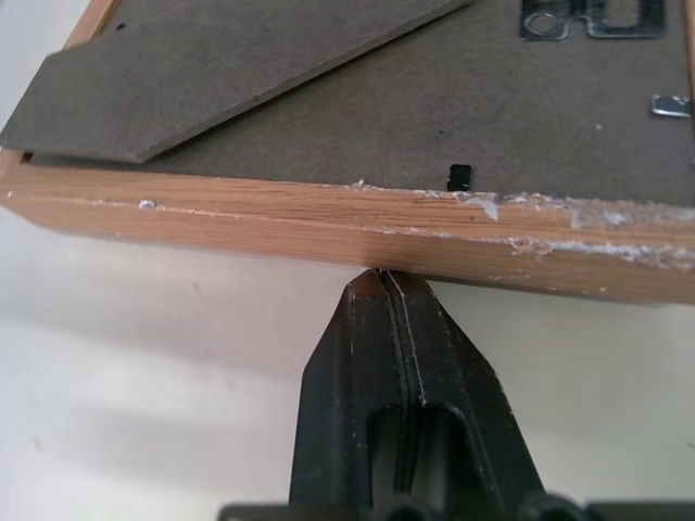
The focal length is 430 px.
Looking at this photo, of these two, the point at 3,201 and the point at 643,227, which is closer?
the point at 643,227

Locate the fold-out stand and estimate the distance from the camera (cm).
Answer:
[229,65], 10.3 cm

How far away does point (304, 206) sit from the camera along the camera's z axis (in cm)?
8.7

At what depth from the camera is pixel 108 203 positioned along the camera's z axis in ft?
0.336

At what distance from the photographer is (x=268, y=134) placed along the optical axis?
0.099m

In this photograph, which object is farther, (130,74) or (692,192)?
(130,74)

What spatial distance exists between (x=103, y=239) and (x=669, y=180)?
0.143m

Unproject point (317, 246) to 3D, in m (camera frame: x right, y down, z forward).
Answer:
(-0.007, -0.003, 0.095)

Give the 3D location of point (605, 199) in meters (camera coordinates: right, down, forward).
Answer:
(0.046, -0.011, 0.075)

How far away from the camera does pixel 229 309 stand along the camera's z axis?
11.5 cm

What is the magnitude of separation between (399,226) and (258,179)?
0.034 metres

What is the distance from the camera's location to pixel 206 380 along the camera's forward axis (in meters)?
0.109

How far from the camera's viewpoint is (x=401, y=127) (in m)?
0.091

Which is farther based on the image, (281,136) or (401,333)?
(281,136)

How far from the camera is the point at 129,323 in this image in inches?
4.72

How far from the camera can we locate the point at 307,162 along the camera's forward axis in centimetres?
9.3

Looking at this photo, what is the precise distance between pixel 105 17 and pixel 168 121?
0.080 metres
